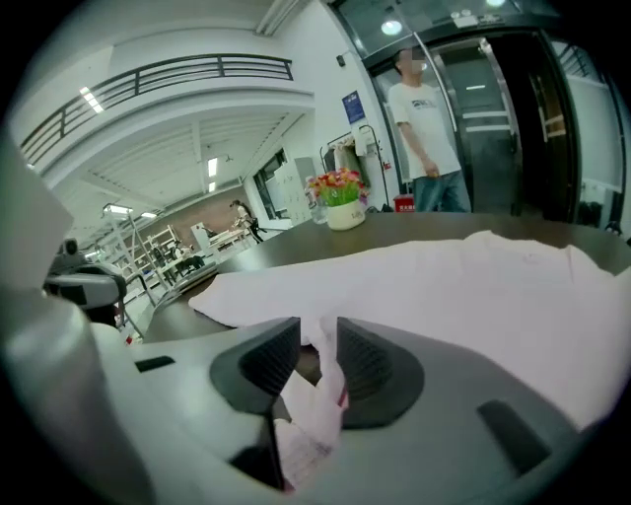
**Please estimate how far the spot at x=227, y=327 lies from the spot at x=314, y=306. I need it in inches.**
5.9

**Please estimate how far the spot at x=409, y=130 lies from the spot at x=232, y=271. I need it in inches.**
50.6

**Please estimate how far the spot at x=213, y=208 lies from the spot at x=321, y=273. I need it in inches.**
273.0

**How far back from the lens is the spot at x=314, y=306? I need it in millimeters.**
197

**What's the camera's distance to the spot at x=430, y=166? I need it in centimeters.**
75.3

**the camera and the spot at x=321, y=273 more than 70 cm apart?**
No.

